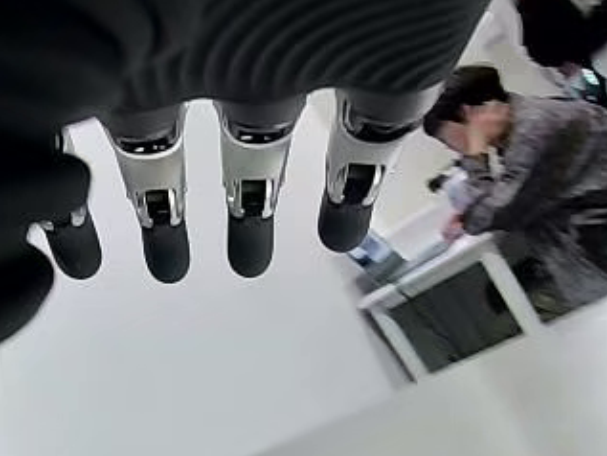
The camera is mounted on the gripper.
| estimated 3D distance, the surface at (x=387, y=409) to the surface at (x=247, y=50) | 51.9 centimeters |
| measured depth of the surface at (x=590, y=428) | 34.2 centimeters |
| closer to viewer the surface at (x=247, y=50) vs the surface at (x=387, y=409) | The surface at (x=247, y=50) |
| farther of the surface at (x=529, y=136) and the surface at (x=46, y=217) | The surface at (x=529, y=136) |
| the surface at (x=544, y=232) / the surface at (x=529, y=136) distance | 25.5 centimeters |
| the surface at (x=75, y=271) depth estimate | 16.1 centimeters |
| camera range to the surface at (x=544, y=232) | 180.0 centimeters |
